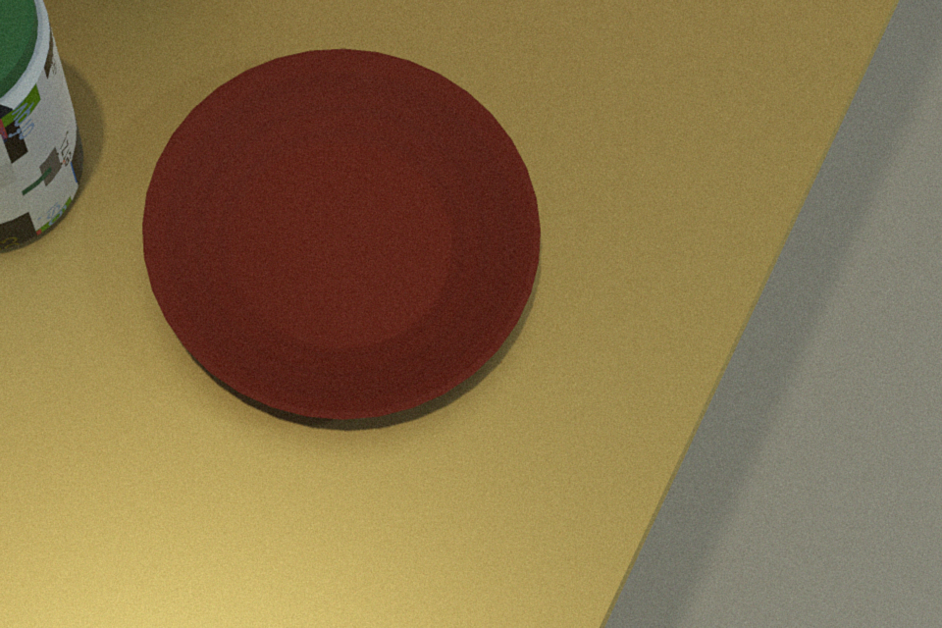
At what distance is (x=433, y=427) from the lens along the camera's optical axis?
0.79m

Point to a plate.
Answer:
(340, 234)

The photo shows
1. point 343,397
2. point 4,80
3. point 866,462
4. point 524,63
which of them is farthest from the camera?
point 866,462

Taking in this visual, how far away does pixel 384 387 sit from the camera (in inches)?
30.59

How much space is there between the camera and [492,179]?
811 mm

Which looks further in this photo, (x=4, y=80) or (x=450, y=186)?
(x=450, y=186)

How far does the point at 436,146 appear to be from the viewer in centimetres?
82.0

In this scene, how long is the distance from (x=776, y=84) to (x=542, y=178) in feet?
0.39

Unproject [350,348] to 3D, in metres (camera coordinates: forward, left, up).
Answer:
(0.794, 0.050, -0.015)

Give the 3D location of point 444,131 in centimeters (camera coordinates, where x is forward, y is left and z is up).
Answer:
(81.9, 1.1, 7.8)

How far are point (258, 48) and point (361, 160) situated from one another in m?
0.07

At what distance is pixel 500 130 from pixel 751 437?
1.01 m

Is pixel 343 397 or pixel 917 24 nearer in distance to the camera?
pixel 343 397

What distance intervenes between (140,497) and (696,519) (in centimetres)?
103.4

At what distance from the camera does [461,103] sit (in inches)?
32.11

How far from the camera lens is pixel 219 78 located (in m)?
0.83

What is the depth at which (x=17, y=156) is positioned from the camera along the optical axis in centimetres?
72.5

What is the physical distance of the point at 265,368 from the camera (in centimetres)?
77.7
